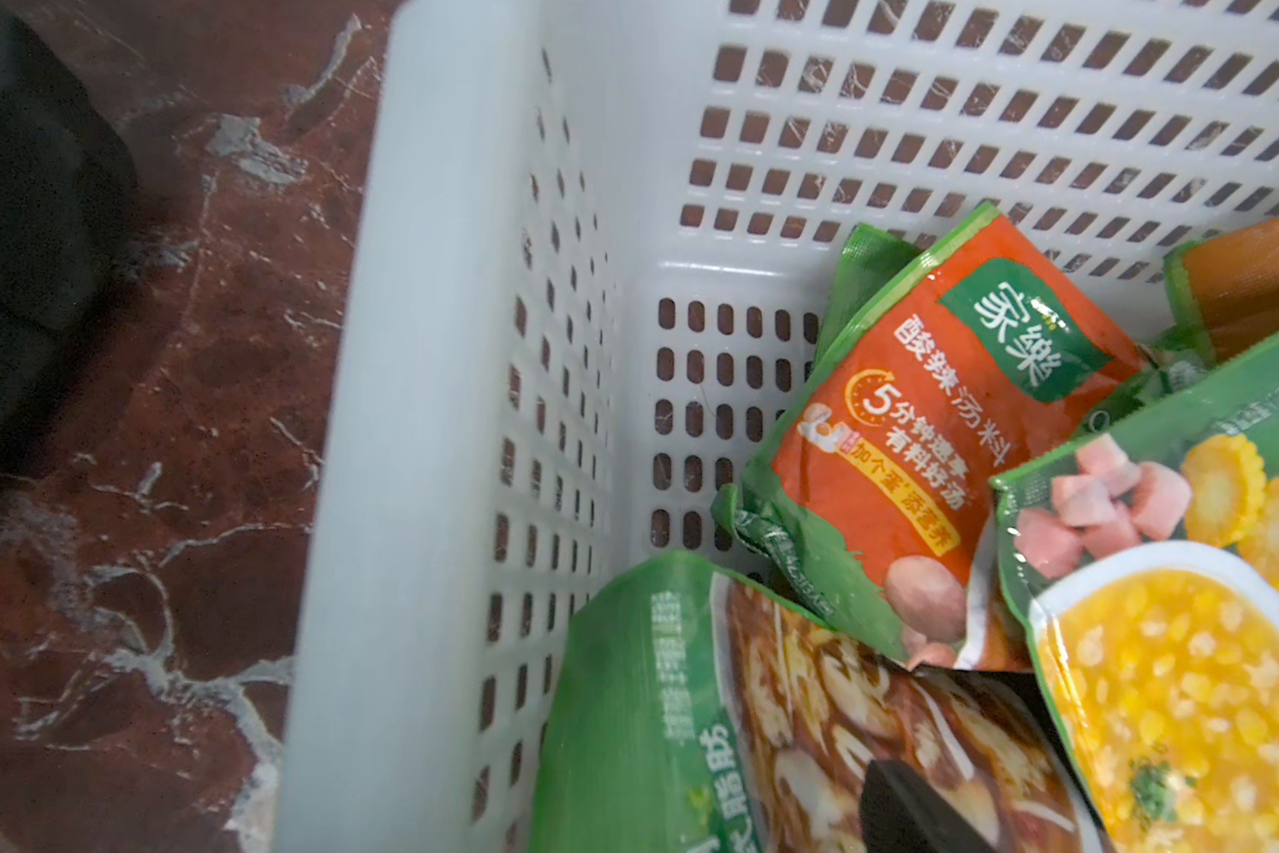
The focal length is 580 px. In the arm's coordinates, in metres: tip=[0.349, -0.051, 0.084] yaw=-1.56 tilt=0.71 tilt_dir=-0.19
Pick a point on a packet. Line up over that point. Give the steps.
Packet: at (1245, 620)
Where the gripper would land: (594, 711)
Error right in the picture ≈ 0.138 m
Error up in the picture ≈ 0.024 m
Picture right, in the arm's axes = (cos(yaw), sin(yaw)) = (cos(-1.56), sin(-1.56)) = (0.011, -1.000)
Picture up, in the arm's axes = (-sin(yaw), cos(yaw)) = (1.000, 0.011)
Move = error right × picture right + error up × picture up = 0.138 × (0.011, -1.000) + 0.024 × (1.000, 0.011) = (0.026, -0.138) m
Target = tip + move = (0.349, -0.051) + (0.026, -0.138) = (0.375, -0.189) m
Distance to move = √(0.026² + (-0.138)²) = 0.140 m
Lined up before the move (within 0.02 m)? 0.140 ≥ 0.02, so no
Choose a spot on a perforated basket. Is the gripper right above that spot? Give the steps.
Perforated basket: at (873, 106)
Where the gripper would land: (594, 711)
Error right in the picture ≈ 0.059 m
Error up in the picture ≈ 0.137 m
Picture right, in the arm's axes = (cos(yaw), sin(yaw)) = (cos(-1.56), sin(-1.56)) = (0.011, -1.000)
Picture up, in the arm's axes = (-sin(yaw), cos(yaw)) = (1.000, 0.011)
Move = error right × picture right + error up × picture up = 0.059 × (0.011, -1.000) + 0.137 × (1.000, 0.011) = (0.138, -0.057) m
Target = tip + move = (0.349, -0.051) + (0.138, -0.057) = (0.487, -0.108) m
Distance to move = √(0.138² + (-0.057)²) = 0.149 m
Lined up (within 0.02 m)? 0.149 ≥ 0.02, so no
